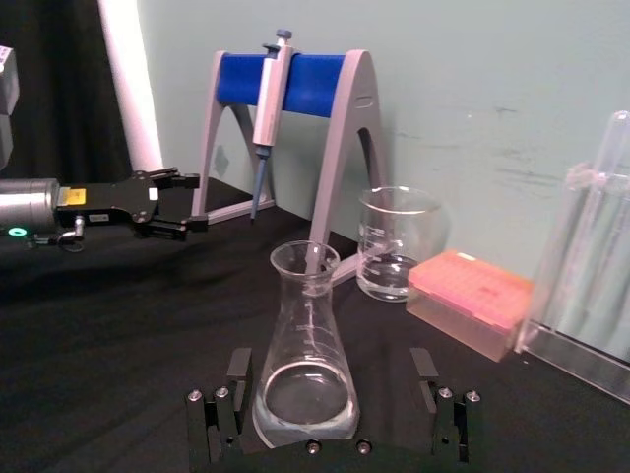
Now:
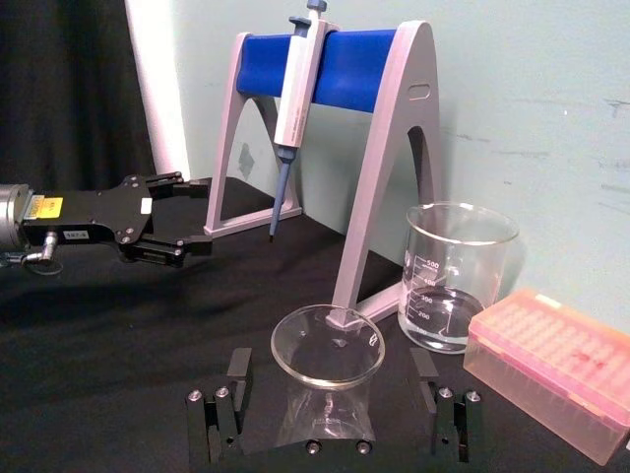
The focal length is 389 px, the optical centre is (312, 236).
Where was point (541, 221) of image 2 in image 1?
[460, 197]
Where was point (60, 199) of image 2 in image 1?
[83, 190]
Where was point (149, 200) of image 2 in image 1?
[155, 189]
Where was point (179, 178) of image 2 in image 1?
[176, 173]
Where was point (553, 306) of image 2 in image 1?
[469, 260]
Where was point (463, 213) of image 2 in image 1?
[403, 194]
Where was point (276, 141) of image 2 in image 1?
[254, 141]
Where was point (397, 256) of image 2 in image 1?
[353, 234]
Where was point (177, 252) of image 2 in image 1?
[182, 228]
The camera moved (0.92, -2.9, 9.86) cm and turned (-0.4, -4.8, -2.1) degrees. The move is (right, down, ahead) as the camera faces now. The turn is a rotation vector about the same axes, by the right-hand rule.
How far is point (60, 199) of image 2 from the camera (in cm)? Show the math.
Match in image 1: (83, 190)
Lens distortion: small
Without the rotation = (83, 190) rotated by (0.4, 4.8, 2.1) degrees = (126, 182)
Shift in x = 126 - 60 = 66 px
Pixels from centre = 126 - 312 = -186 px
Depth = (focal length * move right - pixels from centre * move ahead) / shift = (389 * 0.92 - (-186) * 9.86) / 66 = (357.88 - (-1833.96)) / 66 = 2191.84 / 66 = 33.2 cm
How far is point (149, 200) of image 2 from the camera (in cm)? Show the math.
Match in image 1: (155, 189)
Lens distortion: small
Without the rotation = (155, 189) rotated by (0.4, 4.8, 2.1) degrees = (193, 183)
Shift in x = 193 - 149 = 44 px
Pixels from centre = 193 - 312 = -119 px
Depth = (focal length * move right - pixels from centre * move ahead) / shift = (389 * 0.92 - (-119) * 9.86) / 44 = (357.88 - (-1173.34)) / 44 = 1531.22 / 44 = 34.8 cm
